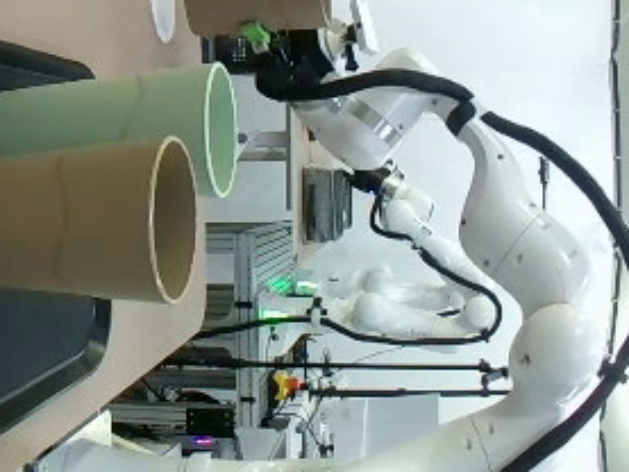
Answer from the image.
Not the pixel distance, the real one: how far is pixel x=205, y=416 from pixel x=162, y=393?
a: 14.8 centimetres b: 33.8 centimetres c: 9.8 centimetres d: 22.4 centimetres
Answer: a
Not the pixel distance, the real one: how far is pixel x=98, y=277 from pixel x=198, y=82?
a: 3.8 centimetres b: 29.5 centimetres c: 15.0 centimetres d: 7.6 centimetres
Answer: c
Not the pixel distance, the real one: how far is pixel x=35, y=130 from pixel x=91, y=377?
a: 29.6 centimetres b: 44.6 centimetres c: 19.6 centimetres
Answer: a
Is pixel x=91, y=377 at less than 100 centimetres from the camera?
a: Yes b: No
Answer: a
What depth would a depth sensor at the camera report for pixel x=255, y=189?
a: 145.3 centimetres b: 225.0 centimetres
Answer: b
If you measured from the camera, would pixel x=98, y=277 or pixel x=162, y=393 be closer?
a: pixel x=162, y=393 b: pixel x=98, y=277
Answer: b
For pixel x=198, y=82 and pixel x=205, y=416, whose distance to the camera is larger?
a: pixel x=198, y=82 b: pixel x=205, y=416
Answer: b
